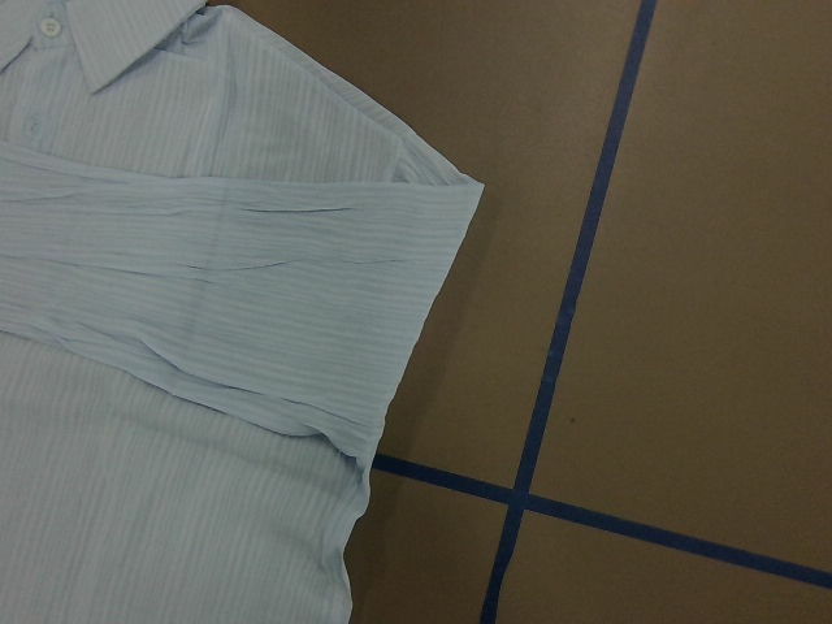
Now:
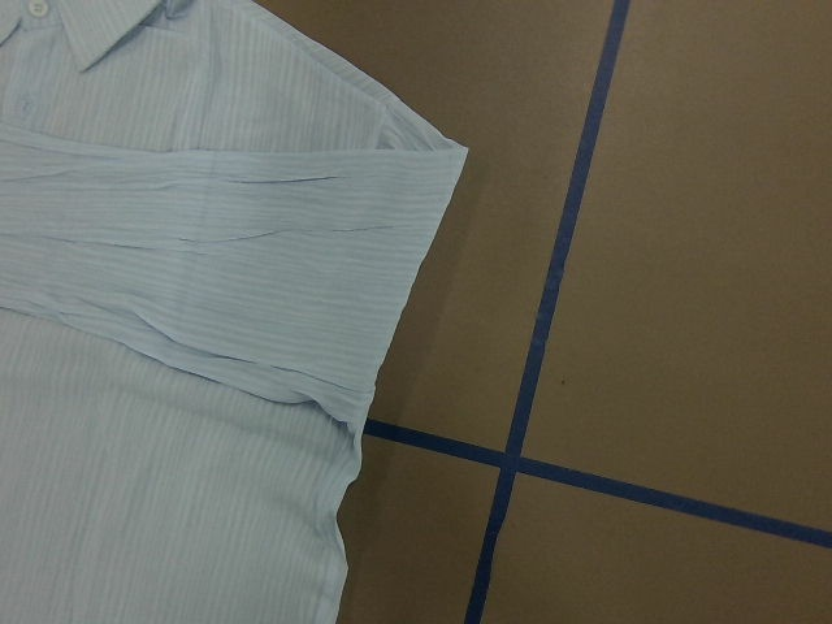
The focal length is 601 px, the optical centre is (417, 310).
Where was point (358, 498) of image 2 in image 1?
[364, 534]
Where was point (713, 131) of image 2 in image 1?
[723, 175]
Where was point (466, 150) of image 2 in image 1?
[481, 186]
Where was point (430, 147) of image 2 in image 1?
[446, 182]
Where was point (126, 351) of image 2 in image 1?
[131, 379]
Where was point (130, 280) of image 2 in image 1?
[137, 306]
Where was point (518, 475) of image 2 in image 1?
[526, 512]
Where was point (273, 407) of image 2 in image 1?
[281, 440]
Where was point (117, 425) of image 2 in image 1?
[119, 455]
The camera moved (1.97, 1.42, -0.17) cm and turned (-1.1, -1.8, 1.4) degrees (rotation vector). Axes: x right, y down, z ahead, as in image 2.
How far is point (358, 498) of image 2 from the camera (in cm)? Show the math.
In image 1: (364, 534)
Lens distortion: small
Without the rotation = (364, 534) rotated by (1.1, 1.8, -1.4) degrees = (389, 521)
Shift in x = 389 - 358 = 31 px
Pixels from centre = 389 - 417 = -28 px
Depth = (focal length * move right - pixels from centre * move ahead) / shift = (601 * 1.97 - (-28) * (-0.17)) / 31 = (1183.97 - 4.76) / 31 = 1179.21 / 31 = 38.0 cm
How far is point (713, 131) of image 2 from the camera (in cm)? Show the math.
In image 1: (723, 175)
Lens distortion: small
Without the rotation = (723, 175) rotated by (1.1, 1.8, -1.4) degrees = (745, 153)
Shift in x = 745 - 713 = 32 px
Pixels from centre = 745 - 417 = 328 px
Depth = (focal length * move right - pixels from centre * move ahead) / shift = (601 * 1.97 - 328 * (-0.17)) / 32 = (1183.97 - (-55.76)) / 32 = 1239.73 / 32 = 38.7 cm
